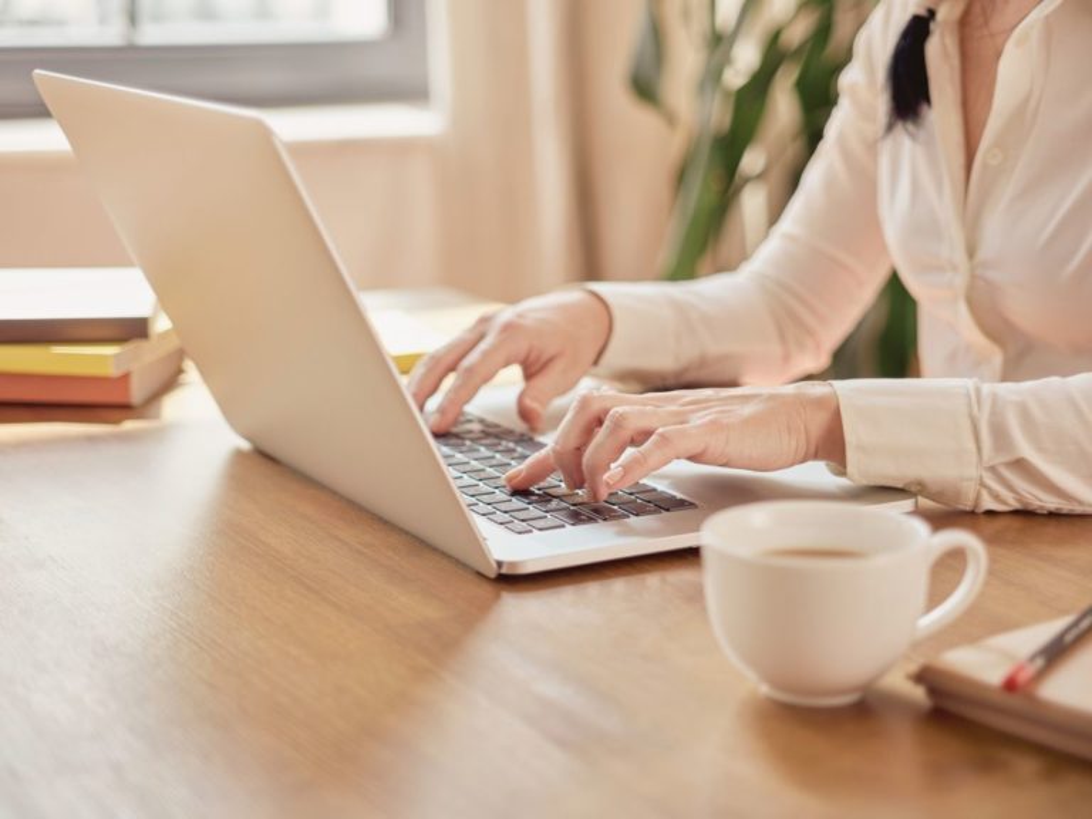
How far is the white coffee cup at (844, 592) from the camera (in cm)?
82.2
